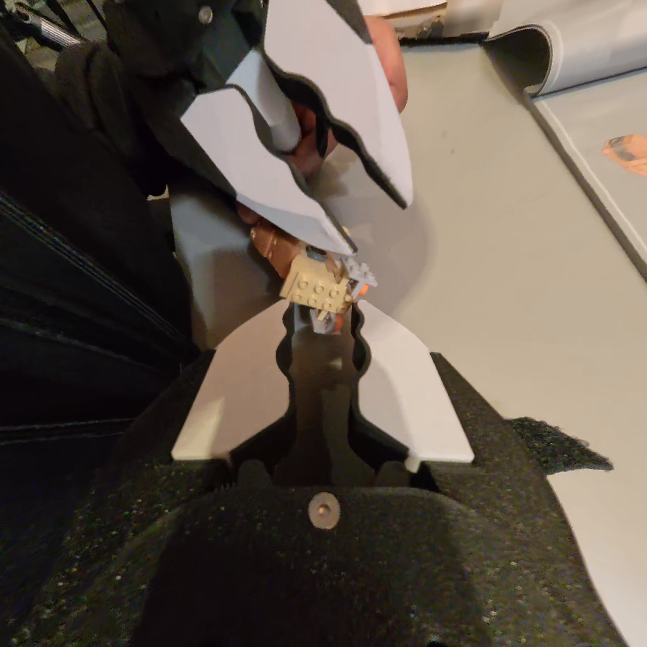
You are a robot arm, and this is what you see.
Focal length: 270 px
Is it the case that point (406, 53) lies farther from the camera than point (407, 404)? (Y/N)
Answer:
Y.
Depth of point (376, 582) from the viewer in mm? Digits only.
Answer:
42
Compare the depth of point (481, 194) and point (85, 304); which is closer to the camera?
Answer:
point (85, 304)
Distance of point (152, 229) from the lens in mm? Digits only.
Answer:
172
